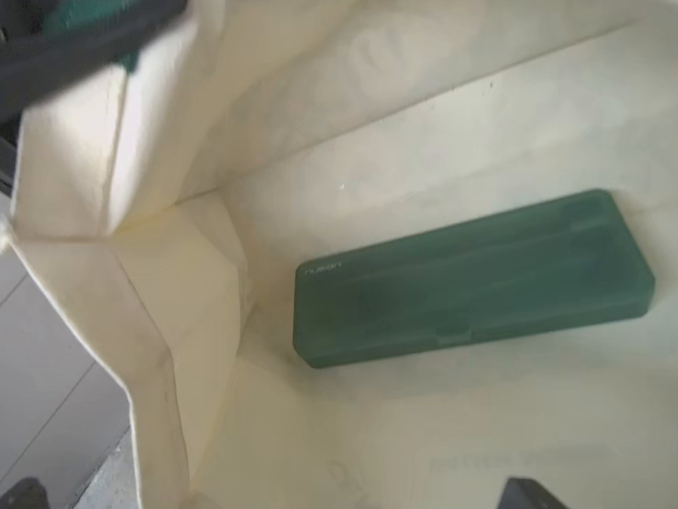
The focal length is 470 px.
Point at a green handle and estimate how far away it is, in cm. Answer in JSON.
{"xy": [89, 7], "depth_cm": 16.3}
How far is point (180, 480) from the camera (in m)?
0.193
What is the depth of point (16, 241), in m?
0.157
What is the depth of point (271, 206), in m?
0.320
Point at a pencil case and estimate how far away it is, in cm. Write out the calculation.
Pixel: (474, 278)
Opposite edges: (460, 223), (479, 343)
Apparent size = sqrt((479 - 460)**2 + (343 - 223)**2) = 121 px
Physical size ~ 6.5 cm
Distance from the camera = focal length * physical size / apparent size = 470 * 6.5 / 121 = 25.2 cm
